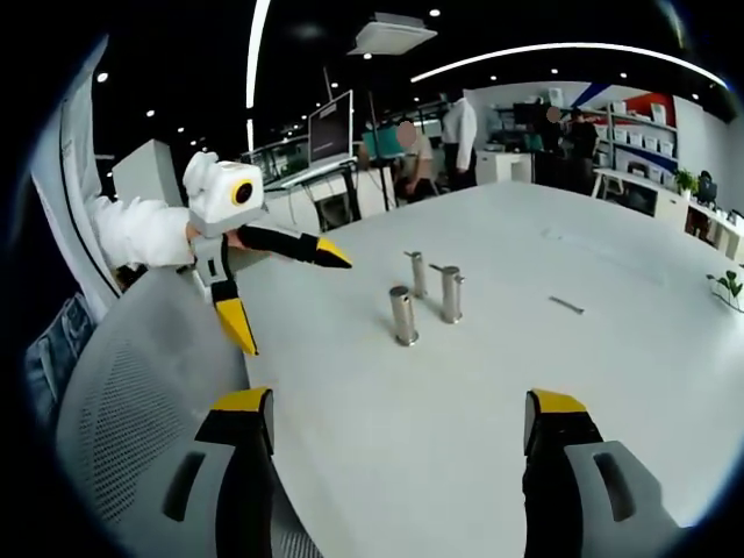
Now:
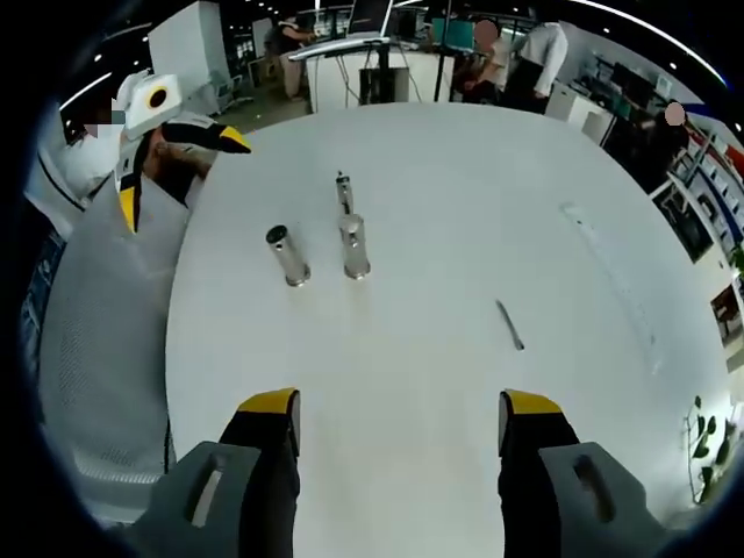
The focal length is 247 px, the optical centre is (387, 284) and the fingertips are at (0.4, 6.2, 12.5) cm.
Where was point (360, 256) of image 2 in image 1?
[454, 303]
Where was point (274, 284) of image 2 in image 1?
[391, 349]
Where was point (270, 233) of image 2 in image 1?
[392, 291]
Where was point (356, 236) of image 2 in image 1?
[456, 281]
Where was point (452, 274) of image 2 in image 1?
[514, 295]
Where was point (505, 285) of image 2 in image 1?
[548, 284]
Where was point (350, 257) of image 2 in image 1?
[448, 305]
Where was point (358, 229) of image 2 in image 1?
[457, 276]
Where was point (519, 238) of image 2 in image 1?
[534, 261]
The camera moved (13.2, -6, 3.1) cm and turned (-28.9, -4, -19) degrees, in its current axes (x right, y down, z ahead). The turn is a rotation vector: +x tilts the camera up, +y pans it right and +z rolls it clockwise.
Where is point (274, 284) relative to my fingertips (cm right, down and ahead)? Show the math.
Match in image 1: (391, 349)
Lens distortion: small
Corrected for the turn = (391, 349) rotated by (28.9, 4, 19) degrees = (408, 225)
Parallax in x = 408 − 274 = 134 px
Pixels from centre = 408 − 387 = 21 px
Depth = (focal length × move right − pixels from centre × move ahead) ÷ parallax = (247 × 13.2 − 21 × 3.1) ÷ 134 = (3260.4 − 65.1) ÷ 134 = 3195.3 ÷ 134 = 23.8 cm
Right of the camera ≈ -11.7 cm
Down from the camera ≈ 0.0 cm
From the fingertips = (right, down, depth) − fingertips = (-11.7, 0.0, 23.8) − (0.4, 6.2, 12.5) = (-12.1, -6.2, 11.3) cm
Would the fingertips close on that exact spot? no
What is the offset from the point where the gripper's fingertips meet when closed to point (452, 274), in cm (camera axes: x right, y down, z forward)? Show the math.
Match in image 1: (514, 295)
Lens distortion: too large to triangulate
Depth by eye ≈ 23.9 cm
Right of the camera ≈ 6.5 cm
Down from the camera ≈ -0.9 cm
From the fingertips = (right, down, depth) − fingertips = (6.5, -0.9, 23.9) − (0.4, 6.2, 12.5) = (6.1, -7.1, 11.4) cm
Would the fingertips close on that exact spot? no
